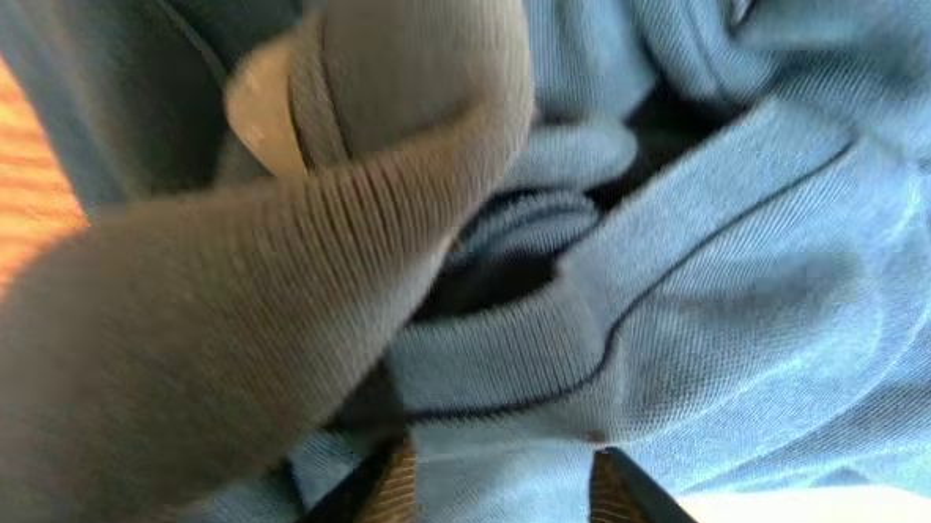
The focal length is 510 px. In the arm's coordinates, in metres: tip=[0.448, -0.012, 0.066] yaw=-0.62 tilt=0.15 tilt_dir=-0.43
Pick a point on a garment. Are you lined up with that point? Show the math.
Garment: at (684, 281)
Where the gripper would land: (492, 423)
Offset right in the image ≈ 0.046 m
Offset up in the image ≈ 0.024 m
Image right, in the arm's axes = (cos(yaw), sin(yaw)) = (cos(-0.62), sin(-0.62)) = (0.814, -0.581)
Image up, in the arm's axes = (-sin(yaw), cos(yaw)) = (0.581, 0.814)
Move = offset right * image right + offset up * image up = 0.046 * (0.814, -0.581) + 0.024 * (0.581, 0.814) = (0.051, -0.007) m
Target = tip + move = (0.448, -0.012) + (0.051, -0.007) = (0.499, -0.019) m
Length of the move = sqrt(0.051^2 + (-0.007)^2) = 0.051 m
Lined up (within 0.02 m)? 0.051 >= 0.02, so no
